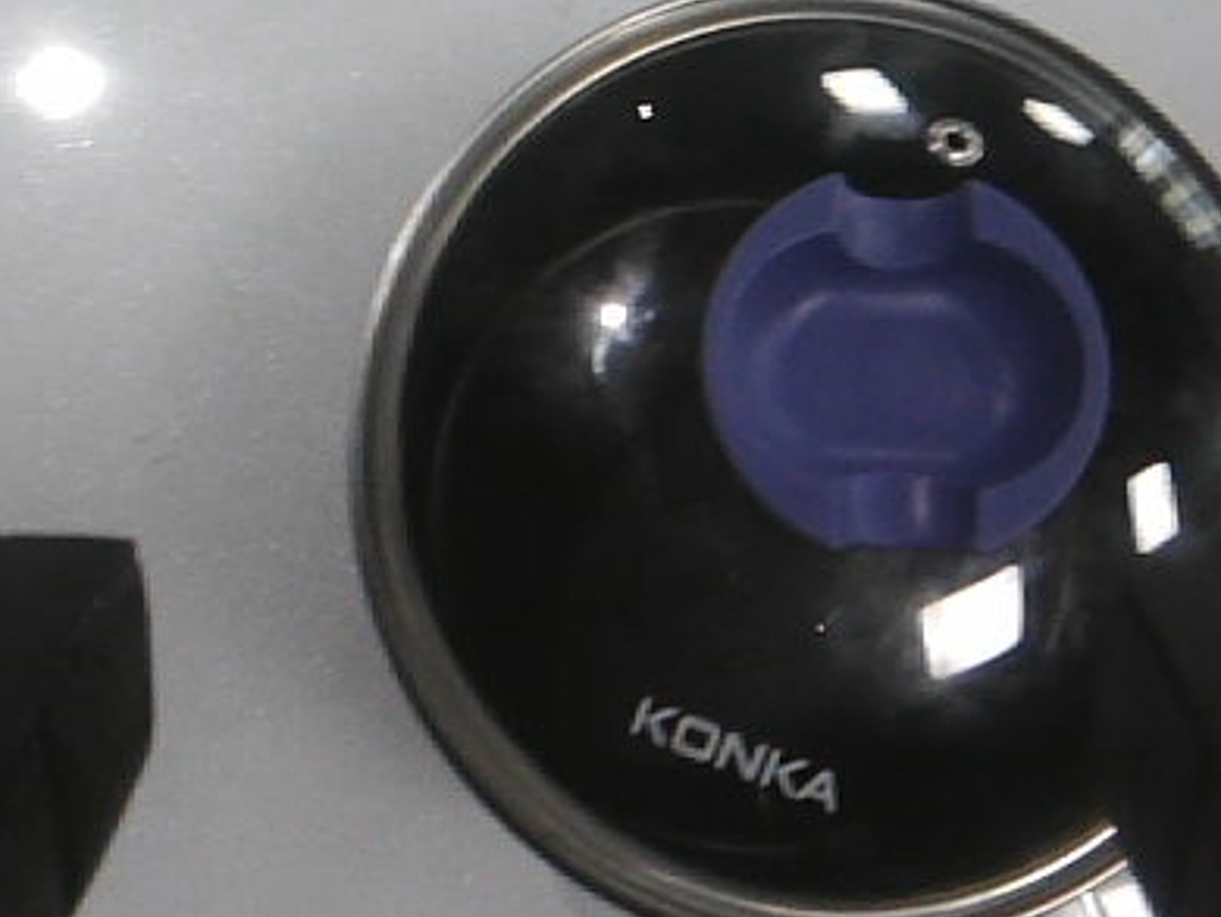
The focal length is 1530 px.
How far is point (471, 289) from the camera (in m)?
0.28
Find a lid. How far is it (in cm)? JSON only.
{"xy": [793, 245], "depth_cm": 23.3}
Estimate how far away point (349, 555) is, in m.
0.35
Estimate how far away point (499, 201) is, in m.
0.28
